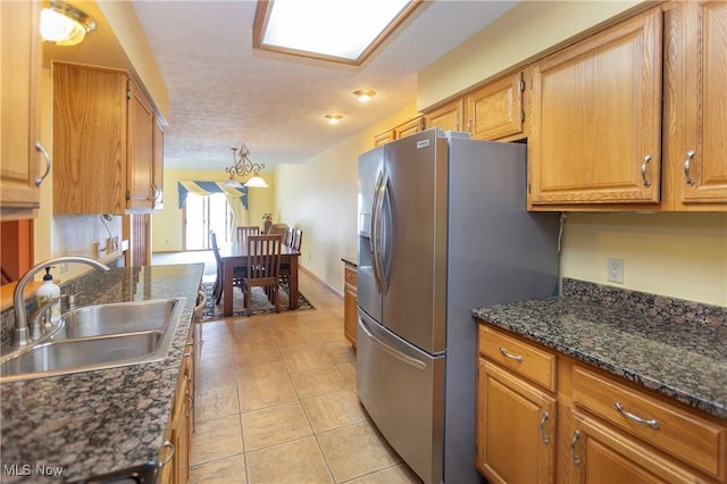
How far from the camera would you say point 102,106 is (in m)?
1.77

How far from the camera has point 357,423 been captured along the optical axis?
7.39 feet

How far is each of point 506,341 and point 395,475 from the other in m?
0.94

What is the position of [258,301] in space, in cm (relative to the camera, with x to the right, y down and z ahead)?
(-153, 87, 514)

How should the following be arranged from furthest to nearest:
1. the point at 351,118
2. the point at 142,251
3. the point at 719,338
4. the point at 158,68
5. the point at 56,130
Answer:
the point at 142,251, the point at 351,118, the point at 158,68, the point at 56,130, the point at 719,338

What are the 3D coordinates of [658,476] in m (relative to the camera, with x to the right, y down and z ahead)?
(0.83, 0.66, 1.00)

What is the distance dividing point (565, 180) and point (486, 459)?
4.29 ft

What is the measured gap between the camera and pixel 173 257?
30.0 feet

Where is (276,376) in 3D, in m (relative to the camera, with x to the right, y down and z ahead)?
(-0.70, 1.08, 2.85)

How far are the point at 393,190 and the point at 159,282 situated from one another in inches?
64.2

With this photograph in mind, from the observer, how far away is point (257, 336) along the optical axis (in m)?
3.71

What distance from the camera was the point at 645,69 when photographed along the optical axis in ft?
4.13

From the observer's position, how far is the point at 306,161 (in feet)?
23.4

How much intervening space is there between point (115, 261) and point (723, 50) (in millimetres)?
3643

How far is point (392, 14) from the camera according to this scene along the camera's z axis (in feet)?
5.99

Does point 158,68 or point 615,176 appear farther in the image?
point 158,68

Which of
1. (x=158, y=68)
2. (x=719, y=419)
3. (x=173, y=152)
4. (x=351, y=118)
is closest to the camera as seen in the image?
(x=719, y=419)

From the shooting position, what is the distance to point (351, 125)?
419cm

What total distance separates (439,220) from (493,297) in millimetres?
479

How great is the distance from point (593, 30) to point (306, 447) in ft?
8.02

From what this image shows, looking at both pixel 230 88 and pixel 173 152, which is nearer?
pixel 230 88

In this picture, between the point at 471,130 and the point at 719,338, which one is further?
the point at 471,130

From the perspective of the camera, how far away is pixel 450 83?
2205 millimetres
